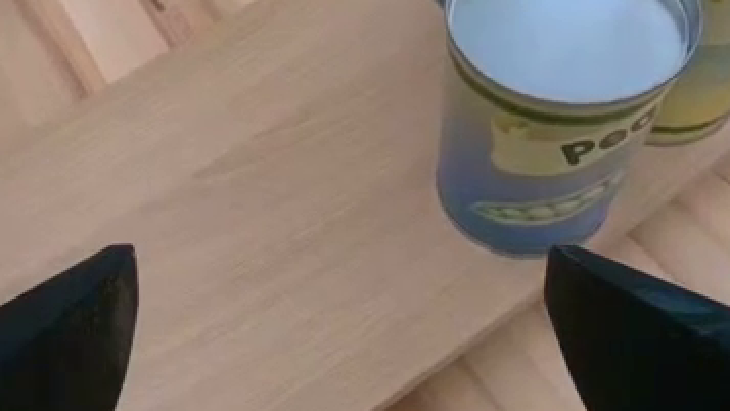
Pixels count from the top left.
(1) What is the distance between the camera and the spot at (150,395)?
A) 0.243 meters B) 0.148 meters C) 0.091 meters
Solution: A
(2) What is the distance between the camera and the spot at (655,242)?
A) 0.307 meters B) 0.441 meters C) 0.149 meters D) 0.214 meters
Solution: A
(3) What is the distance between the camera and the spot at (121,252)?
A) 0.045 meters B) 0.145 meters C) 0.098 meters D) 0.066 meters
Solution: C
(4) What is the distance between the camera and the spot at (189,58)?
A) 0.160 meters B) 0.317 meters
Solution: B
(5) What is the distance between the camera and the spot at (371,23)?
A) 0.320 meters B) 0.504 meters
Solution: A
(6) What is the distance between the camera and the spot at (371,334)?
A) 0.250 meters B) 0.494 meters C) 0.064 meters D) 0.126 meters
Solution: A
